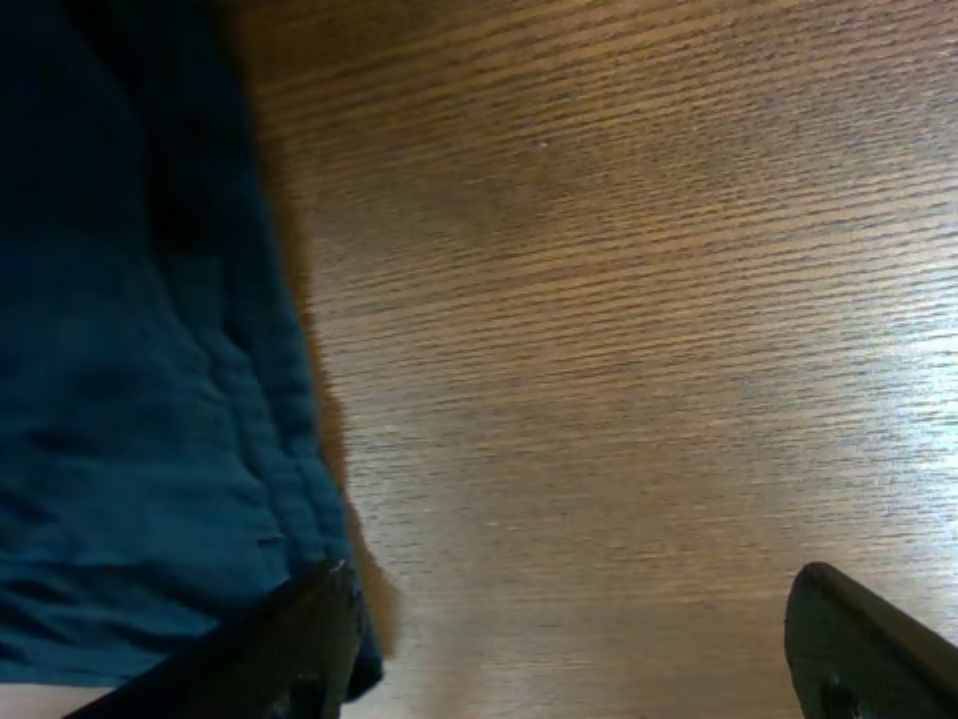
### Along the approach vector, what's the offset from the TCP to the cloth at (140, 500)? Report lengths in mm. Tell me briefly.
Looks like 94 mm.

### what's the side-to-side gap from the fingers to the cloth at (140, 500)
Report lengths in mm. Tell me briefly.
Around 138 mm left.

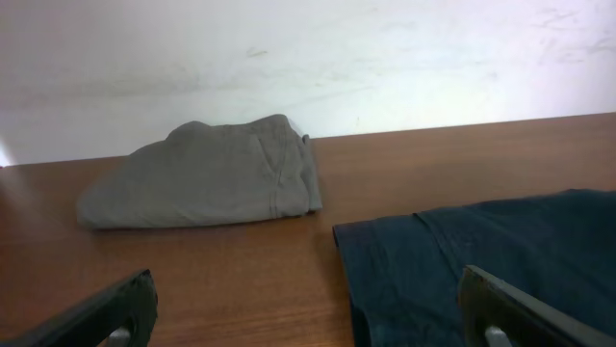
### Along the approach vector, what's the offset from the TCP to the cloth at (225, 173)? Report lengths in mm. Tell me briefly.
Looks like 344 mm.

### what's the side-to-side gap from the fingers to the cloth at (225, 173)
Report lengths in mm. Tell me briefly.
Around 123 mm left.

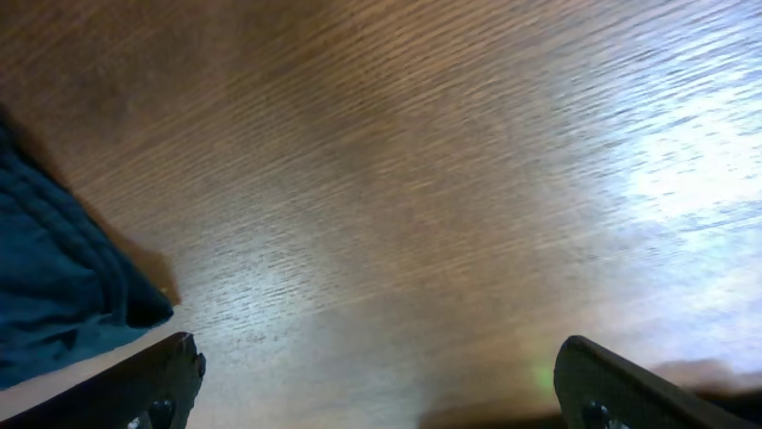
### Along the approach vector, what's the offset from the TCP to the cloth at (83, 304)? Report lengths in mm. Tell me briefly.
Looks like 100 mm.

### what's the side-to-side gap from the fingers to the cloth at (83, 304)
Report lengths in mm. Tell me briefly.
Around 164 mm left.

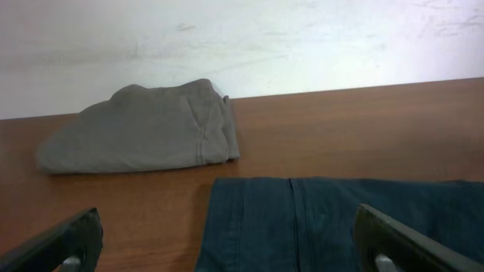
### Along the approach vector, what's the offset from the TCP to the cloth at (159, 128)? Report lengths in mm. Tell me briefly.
Looks like 344 mm.

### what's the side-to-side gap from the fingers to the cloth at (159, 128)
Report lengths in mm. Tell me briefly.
Around 123 mm left.

